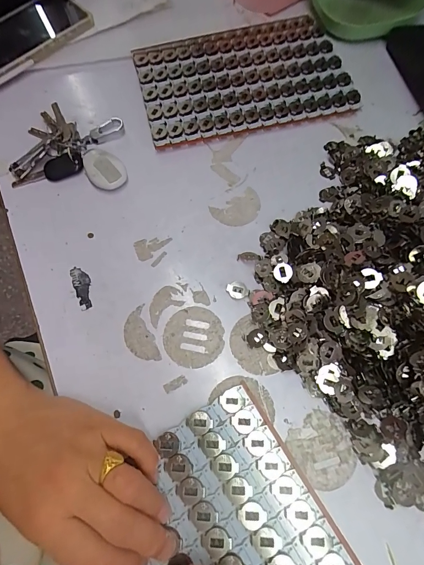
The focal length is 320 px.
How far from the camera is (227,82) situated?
382mm

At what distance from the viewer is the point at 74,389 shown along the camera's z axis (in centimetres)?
27.0

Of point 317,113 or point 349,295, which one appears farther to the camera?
point 317,113

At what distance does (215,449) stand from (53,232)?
259 millimetres

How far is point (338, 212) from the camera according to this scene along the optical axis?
319 mm

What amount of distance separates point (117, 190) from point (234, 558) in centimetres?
33.5

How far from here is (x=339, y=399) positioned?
0.845ft

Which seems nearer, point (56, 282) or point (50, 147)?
point (56, 282)

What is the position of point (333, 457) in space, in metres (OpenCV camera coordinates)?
(0.095, 0.137, 0.252)

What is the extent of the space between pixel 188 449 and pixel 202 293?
0.430 ft

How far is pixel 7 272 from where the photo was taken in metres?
1.137

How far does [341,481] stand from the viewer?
0.803 ft

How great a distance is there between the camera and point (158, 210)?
33.6 centimetres

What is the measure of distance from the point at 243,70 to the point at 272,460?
417 mm

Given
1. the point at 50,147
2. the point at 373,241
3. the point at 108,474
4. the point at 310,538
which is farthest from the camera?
the point at 50,147

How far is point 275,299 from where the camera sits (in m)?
0.292

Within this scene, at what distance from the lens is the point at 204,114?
371mm

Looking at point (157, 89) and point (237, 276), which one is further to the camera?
point (157, 89)

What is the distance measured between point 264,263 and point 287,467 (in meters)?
0.172

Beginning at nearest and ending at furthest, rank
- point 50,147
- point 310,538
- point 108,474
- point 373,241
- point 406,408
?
point 108,474, point 310,538, point 406,408, point 373,241, point 50,147

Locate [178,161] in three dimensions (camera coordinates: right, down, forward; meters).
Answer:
(-0.038, -0.136, 0.363)

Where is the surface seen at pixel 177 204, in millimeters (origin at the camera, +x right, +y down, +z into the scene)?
(-37, -83, 340)
